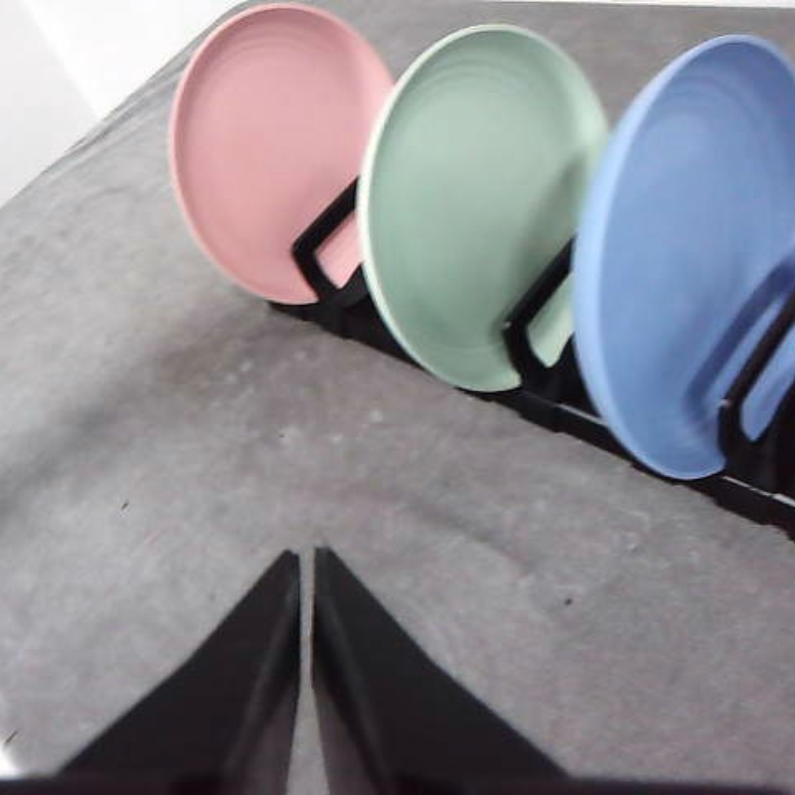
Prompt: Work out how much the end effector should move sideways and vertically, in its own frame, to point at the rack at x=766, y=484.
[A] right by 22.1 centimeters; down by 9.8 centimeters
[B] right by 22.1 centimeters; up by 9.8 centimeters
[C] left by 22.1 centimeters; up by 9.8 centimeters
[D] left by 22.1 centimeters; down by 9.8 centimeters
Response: [A]

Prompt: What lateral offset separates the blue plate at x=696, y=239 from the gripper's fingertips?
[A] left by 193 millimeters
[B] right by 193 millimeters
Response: [B]

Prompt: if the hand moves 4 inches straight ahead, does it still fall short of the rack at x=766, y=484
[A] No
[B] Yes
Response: [B]

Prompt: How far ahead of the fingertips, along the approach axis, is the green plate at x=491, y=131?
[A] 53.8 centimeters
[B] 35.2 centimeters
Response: [B]

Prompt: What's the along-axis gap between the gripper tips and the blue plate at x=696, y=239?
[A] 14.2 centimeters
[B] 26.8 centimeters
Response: [B]

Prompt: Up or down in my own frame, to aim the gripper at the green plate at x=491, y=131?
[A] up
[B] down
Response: [A]

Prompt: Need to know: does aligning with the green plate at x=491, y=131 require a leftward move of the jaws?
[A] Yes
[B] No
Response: [B]

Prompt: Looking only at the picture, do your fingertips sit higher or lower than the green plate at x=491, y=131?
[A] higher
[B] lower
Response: [B]

